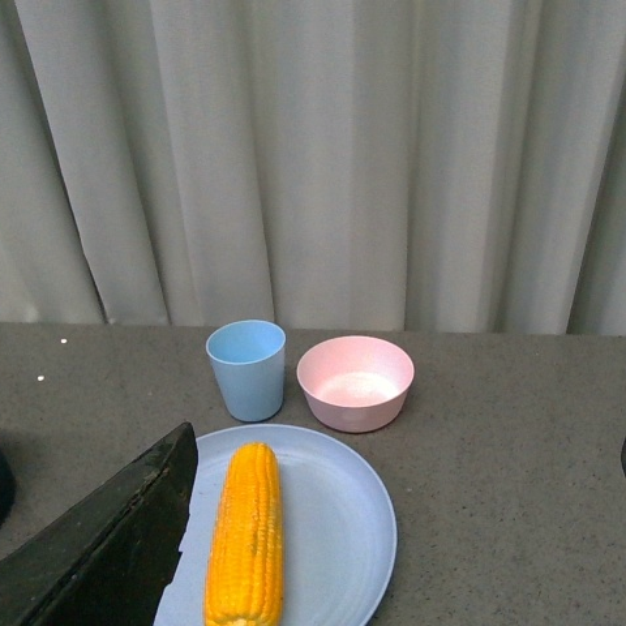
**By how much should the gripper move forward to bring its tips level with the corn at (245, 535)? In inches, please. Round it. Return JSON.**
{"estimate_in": 6}

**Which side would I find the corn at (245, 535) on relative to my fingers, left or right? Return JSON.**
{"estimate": "left"}

